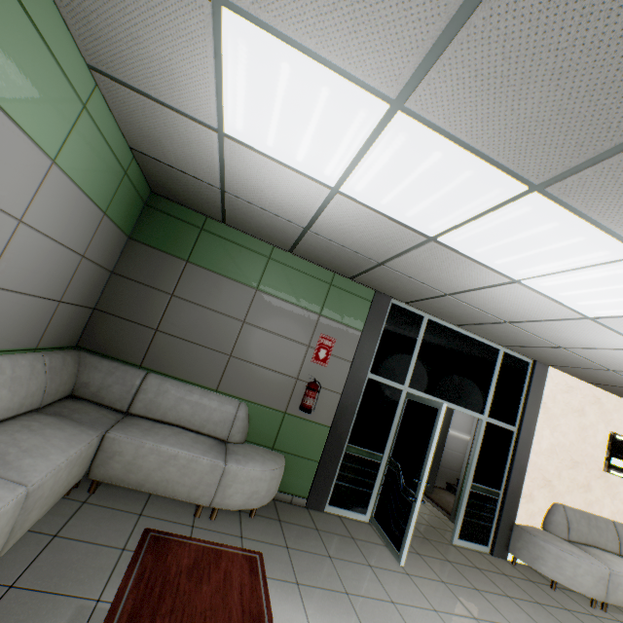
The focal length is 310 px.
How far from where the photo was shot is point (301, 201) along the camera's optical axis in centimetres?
303

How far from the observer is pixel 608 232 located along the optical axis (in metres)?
2.04

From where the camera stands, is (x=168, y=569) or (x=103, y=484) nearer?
(x=168, y=569)

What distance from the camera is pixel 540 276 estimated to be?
9.37ft

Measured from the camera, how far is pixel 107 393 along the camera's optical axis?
3596 millimetres

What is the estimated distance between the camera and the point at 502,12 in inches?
45.6

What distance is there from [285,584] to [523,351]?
4935mm

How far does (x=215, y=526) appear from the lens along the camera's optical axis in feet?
10.5

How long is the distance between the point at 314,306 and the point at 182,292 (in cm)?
185

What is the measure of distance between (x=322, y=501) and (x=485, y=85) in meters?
4.82

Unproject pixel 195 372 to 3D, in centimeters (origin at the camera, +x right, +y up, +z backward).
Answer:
(-155, -81, -414)

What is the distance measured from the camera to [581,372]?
208 inches

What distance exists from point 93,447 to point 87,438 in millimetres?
177

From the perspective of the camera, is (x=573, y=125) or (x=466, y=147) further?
(x=466, y=147)

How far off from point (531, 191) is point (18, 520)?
12.2ft

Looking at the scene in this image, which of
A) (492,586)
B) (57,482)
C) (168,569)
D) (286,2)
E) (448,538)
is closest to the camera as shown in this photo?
(286,2)

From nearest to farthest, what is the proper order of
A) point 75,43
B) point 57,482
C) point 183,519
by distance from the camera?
point 75,43 < point 57,482 < point 183,519

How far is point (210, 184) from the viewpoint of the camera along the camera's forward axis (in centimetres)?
337

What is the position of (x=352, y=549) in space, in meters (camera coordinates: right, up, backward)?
(0.49, -2.82, -3.69)

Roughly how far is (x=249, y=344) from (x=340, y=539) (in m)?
2.69

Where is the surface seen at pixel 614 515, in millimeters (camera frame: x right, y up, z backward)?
(5616, -3777, -5770)

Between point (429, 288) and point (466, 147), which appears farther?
point (429, 288)

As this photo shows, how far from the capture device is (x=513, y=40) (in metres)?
1.23
